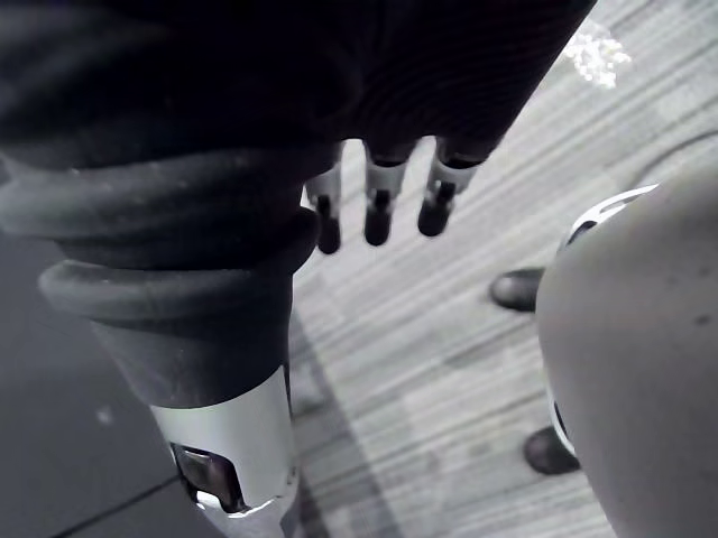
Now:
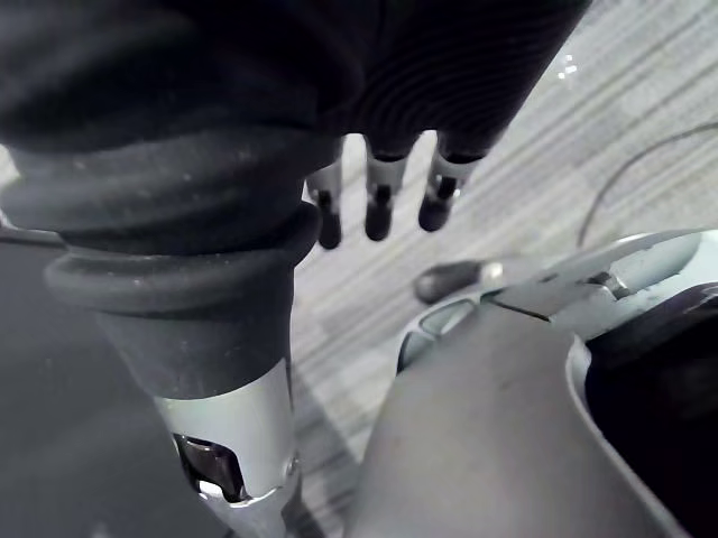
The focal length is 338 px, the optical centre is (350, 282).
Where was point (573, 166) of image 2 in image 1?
[604, 167]
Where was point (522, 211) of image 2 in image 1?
[546, 209]
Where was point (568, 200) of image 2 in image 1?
[595, 200]
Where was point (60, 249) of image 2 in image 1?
hidden
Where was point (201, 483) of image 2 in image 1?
on the gripper
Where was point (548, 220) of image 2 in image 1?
[573, 219]
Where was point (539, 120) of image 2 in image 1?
[570, 121]
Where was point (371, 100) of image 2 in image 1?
on the gripper
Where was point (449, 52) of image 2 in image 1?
on the gripper
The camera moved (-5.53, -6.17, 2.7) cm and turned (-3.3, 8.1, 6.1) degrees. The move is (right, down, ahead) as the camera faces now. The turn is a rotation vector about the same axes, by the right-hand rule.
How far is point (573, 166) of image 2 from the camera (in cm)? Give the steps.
Same point in image 1: (604, 167)
Lens distortion: small
Without the rotation = (604, 167) rotated by (3.3, -8.1, -6.1) degrees = (527, 133)
Disparity in x = 527 - 573 = -46 px
Pixels from centre = 527 - 350 = 177 px
Depth = (focal length * move right - pixels from centre * move ahead) / disparity = (338 * (-5.53) - 177 * 2.7) / (-46) = (-1869.14 - 477.9) / (-46) = -2347.04 / (-46) = 51.0 cm
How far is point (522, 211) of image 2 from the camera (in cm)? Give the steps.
Same point in image 1: (546, 209)
Lens distortion: small
Without the rotation = (546, 209) rotated by (3.3, -8.1, -6.1) degrees = (480, 177)
Disparity in x = 480 - 522 = -42 px
Pixels from centre = 480 - 350 = 130 px
Depth = (focal length * move right - pixels from centre * move ahead) / disparity = (338 * (-5.53) - 130 * 2.7) / (-42) = (-1869.14 - 351) / (-42) = -2220.14 / (-42) = 52.9 cm
